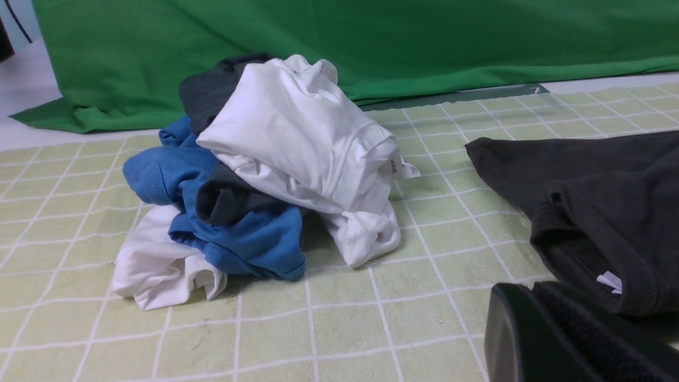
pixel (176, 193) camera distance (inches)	13.3
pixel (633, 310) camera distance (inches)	10.7
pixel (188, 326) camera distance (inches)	12.4
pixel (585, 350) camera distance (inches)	3.5
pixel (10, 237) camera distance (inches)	16.0
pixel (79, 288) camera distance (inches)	13.8
